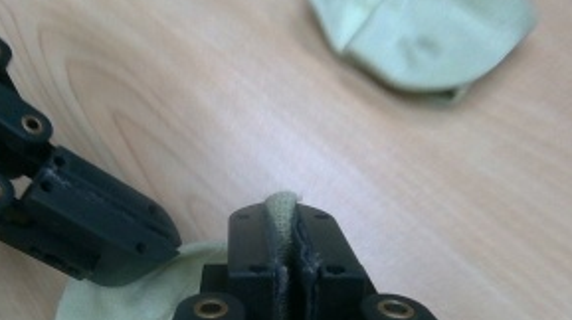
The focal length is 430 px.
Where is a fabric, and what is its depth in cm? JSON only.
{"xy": [426, 36], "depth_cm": 17.0}
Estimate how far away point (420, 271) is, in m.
0.138
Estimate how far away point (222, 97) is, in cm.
17.4
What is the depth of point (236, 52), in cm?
18.7
